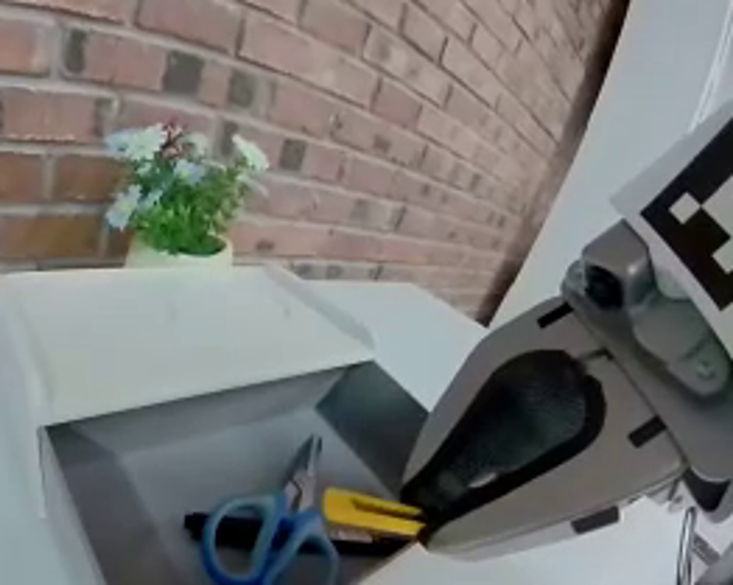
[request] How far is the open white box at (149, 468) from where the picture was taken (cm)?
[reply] About 19.2 cm
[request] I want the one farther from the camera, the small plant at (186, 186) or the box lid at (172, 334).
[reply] The small plant
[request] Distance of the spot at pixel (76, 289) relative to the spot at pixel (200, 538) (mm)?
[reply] About 166 mm
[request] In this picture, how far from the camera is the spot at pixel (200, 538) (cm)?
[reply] About 17.0 cm
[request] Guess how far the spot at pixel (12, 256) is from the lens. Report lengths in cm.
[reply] About 30.3 cm
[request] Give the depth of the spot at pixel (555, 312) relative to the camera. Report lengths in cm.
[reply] About 19.1 cm
